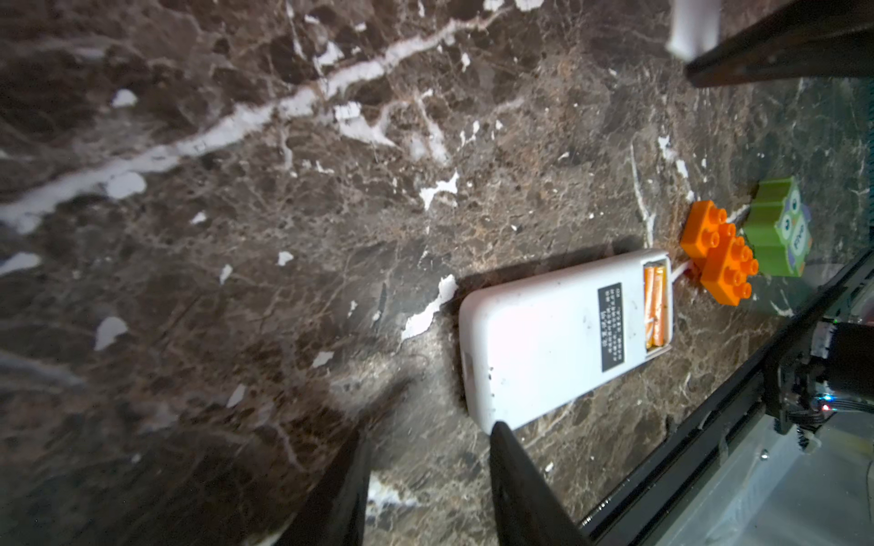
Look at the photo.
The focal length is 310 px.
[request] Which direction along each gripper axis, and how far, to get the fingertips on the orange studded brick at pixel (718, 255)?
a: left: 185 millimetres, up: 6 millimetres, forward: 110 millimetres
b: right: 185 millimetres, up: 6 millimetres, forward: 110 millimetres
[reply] b
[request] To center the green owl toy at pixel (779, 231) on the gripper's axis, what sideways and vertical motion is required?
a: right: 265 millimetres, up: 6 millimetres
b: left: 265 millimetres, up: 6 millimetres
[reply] a
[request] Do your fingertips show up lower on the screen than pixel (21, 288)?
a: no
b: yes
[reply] b
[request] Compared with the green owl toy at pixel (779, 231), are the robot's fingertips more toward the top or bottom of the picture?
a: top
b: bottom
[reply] b
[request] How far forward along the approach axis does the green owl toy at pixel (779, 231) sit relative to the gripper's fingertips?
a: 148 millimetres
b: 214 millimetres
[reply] a
